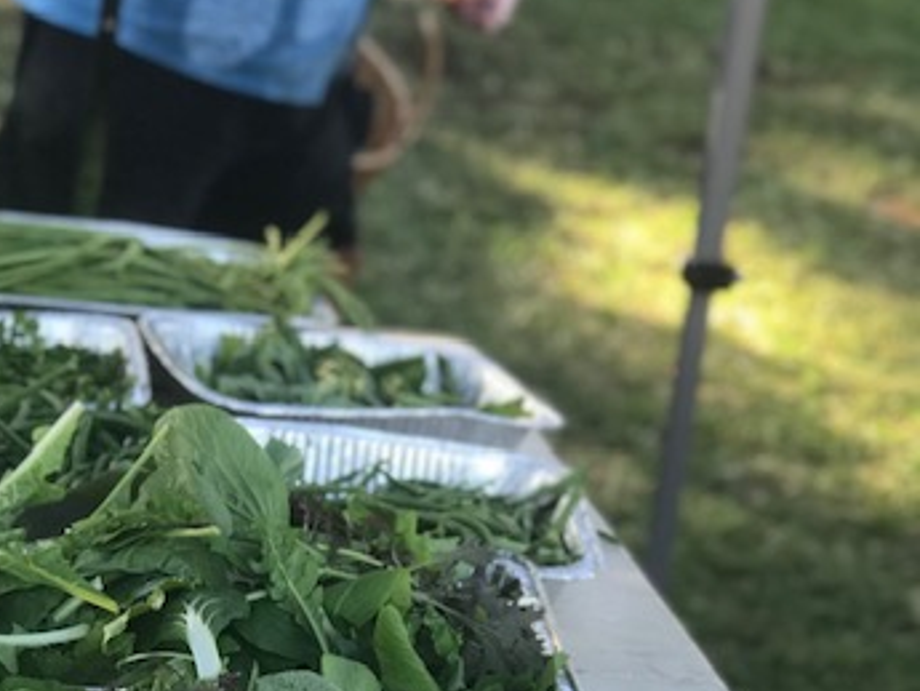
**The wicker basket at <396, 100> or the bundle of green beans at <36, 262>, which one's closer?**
The bundle of green beans

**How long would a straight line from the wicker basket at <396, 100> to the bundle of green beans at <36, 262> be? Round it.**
109 centimetres

